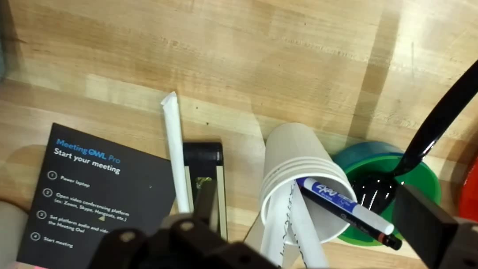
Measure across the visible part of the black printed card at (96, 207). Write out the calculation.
True size: about 13.8 cm
Opposite edges: (35, 192), (159, 224)
Apparent size = sqrt((159 - 35)^2 + (224 - 192)^2) = 128 px
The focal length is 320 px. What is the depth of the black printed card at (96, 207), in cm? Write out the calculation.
Depth = focal length * true size / apparent size = 320 * 13.8 / 128 = 34.5 cm
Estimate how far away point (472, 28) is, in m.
0.294
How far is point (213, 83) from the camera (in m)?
0.320
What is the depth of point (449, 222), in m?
0.124
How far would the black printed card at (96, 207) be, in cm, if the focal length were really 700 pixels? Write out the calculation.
Depth = focal length * true size / apparent size = 700 * 13.8 / 128 = 75.5 cm
